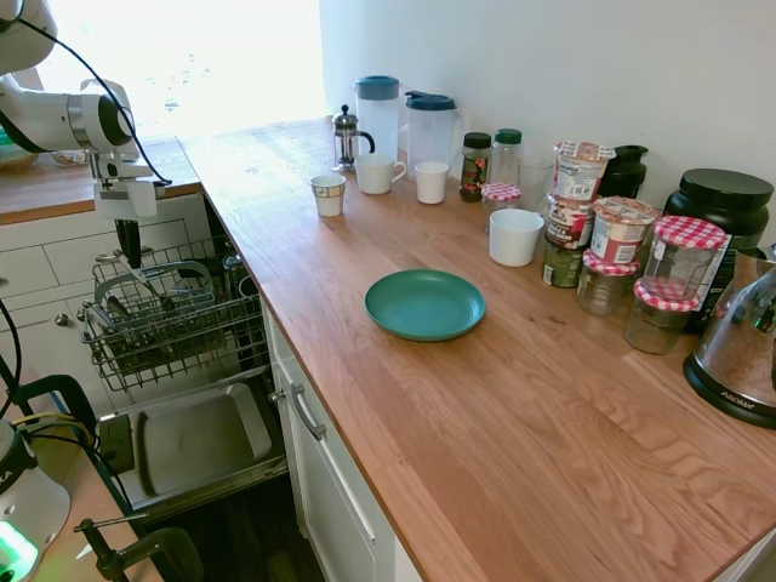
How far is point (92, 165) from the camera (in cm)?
88.7
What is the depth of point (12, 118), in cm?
74.3
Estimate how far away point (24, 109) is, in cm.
75.7
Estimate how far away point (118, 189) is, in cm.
89.8
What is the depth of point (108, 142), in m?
0.811
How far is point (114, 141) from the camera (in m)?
0.819
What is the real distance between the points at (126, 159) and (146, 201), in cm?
9.7
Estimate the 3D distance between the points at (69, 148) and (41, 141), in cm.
3.9
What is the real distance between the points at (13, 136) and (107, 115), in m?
0.147
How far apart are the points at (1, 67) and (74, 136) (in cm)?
17.2
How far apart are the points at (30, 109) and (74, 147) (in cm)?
7.7
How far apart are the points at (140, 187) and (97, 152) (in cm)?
10.5
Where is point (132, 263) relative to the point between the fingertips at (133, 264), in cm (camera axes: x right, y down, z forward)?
0.5, -0.2, -1.3
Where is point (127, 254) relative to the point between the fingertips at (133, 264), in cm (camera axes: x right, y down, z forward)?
-0.2, -2.1, -1.8
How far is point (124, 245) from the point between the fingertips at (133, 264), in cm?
4.3
